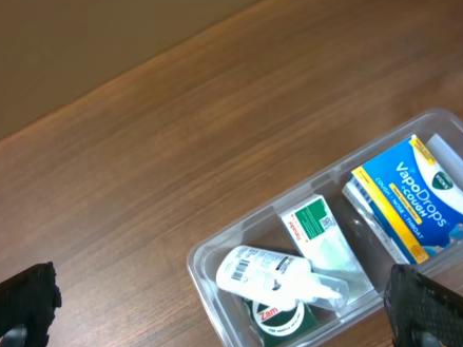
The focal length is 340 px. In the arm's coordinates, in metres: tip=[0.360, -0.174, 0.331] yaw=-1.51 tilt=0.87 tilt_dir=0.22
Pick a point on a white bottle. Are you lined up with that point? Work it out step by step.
White bottle: at (270, 276)
Spot straight below the gripper: (270, 298)
Error right in the picture ≈ 0.000 m
Error up in the picture ≈ 0.021 m
Picture right, in the arm's axes = (cos(yaw), sin(yaw)) = (cos(-1.51), sin(-1.51)) = (0.061, -0.998)
Picture up, in the arm's axes = (-sin(yaw), cos(yaw)) = (0.998, 0.061)
Move = error right · picture right + error up · picture up = 0.000 · (0.061, -0.998) + 0.021 · (0.998, 0.061) = (0.021, 0.001) m
Target = tip + move = (0.360, -0.174) + (0.021, 0.001) = (0.381, -0.173) m
Distance to move = √(0.021² + 0.001²) = 0.021 m
Lined up (within 0.02 m)? 0.021 ≥ 0.02, so no
